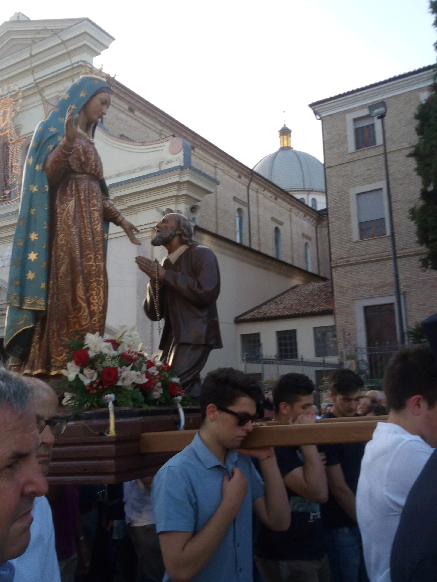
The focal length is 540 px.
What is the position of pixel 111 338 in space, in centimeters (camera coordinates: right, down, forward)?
(-74, 33, 371)

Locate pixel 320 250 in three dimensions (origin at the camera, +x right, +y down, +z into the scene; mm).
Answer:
(6435, -2553, 33938)

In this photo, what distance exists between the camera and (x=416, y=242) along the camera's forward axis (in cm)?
1916

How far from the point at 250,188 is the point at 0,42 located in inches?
543

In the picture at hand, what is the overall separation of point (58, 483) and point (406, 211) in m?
19.5

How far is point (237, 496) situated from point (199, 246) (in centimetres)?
259

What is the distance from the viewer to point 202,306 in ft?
13.9

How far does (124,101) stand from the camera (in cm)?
2109

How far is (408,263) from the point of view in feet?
64.6

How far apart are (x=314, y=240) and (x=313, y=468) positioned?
1261 inches

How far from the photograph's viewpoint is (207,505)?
219cm

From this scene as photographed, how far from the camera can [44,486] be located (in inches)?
47.4

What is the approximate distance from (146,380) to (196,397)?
76 centimetres

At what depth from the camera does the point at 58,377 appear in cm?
390

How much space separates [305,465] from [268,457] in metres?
0.39

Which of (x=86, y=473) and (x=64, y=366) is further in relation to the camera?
(x=64, y=366)

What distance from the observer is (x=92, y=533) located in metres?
3.86

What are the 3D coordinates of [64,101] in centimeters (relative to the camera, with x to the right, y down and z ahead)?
(-126, -155, 439)

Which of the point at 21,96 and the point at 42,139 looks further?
the point at 21,96

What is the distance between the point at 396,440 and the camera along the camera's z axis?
1.96 m

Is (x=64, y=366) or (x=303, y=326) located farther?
(x=303, y=326)

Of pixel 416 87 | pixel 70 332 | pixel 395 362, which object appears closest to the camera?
pixel 395 362

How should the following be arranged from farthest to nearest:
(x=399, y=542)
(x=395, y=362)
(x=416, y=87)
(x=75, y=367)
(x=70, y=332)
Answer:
(x=416, y=87) > (x=70, y=332) > (x=75, y=367) > (x=395, y=362) > (x=399, y=542)
